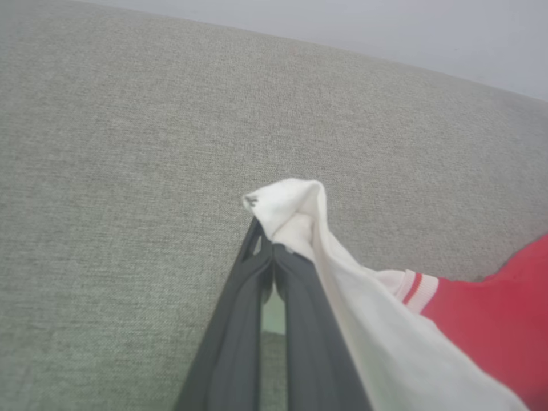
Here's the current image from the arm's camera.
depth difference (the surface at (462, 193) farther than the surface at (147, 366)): 8.6 cm.
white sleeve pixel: (295, 210)
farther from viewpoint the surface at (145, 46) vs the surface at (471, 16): The surface at (471, 16).
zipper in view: False.
